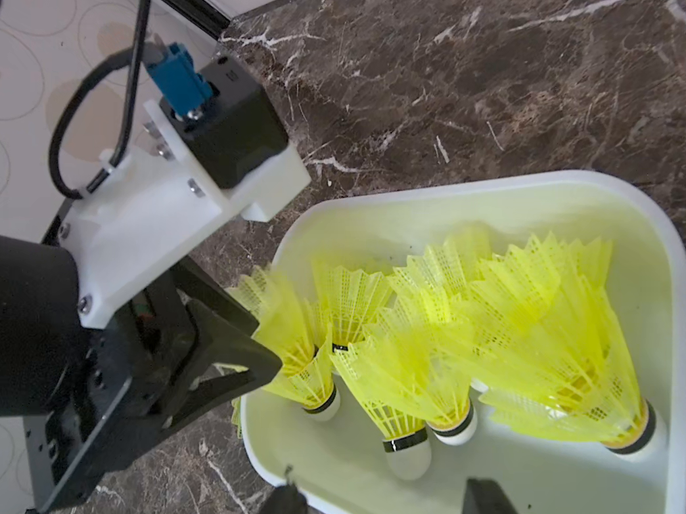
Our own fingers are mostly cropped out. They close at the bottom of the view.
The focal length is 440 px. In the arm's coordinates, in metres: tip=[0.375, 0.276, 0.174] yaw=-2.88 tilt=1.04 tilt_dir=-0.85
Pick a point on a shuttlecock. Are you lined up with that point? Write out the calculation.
Shuttlecock: at (288, 332)
Going straight down, the gripper lands at: (591, 483)
Error right in the picture ≈ -0.156 m
Error up in the picture ≈ 0.080 m
Picture right, in the arm's axes = (cos(yaw), sin(yaw)) = (cos(-2.88), sin(-2.88)) = (-0.966, -0.259)
Picture up, in the arm's axes = (-sin(yaw), cos(yaw)) = (0.259, -0.966)
Move = error right × picture right + error up × picture up = -0.156 × (-0.966, -0.259) + 0.080 × (0.259, -0.966) = (0.171, -0.037) m
New position = tip + move = (0.375, 0.276) + (0.171, -0.037) = (0.546, 0.239) m
Length of the move = √(0.171² + (-0.037)²) = 0.175 m
Lined up (within 0.02 m)? 0.175 ≥ 0.02, so no
